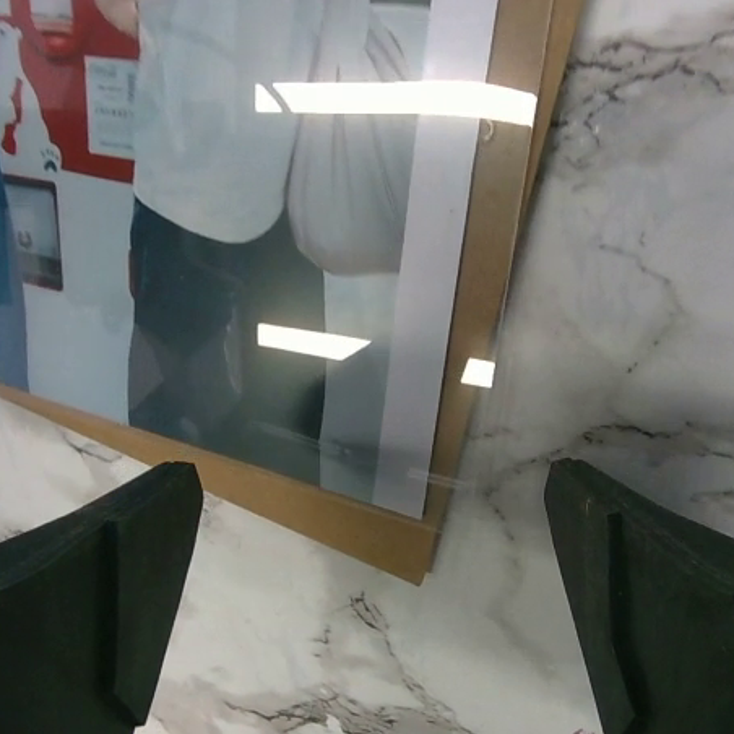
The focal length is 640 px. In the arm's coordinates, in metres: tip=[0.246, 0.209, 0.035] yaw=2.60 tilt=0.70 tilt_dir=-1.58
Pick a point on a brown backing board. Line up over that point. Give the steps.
Brown backing board: at (397, 544)
Going straight down, the gripper lands at: (398, 451)
Error right in the image ≈ -0.001 m
Error up in the image ≈ -0.029 m
Image right, in the arm's axes = (cos(yaw), sin(yaw)) = (cos(2.60), sin(2.60)) = (-0.857, 0.516)
Image up, in the arm's axes = (-sin(yaw), cos(yaw)) = (-0.516, -0.857)
Move = error right × image right + error up × image up = -0.001 × (-0.857, 0.516) + (-0.029) × (-0.516, -0.857) = (0.016, 0.024) m
Target = tip + move = (0.246, 0.209) + (0.016, 0.024) = (0.262, 0.233) m
Distance to move = √(0.016² + 0.024²) = 0.029 m
Lined up already (within 0.02 m)? 0.029 ≥ 0.02, so no
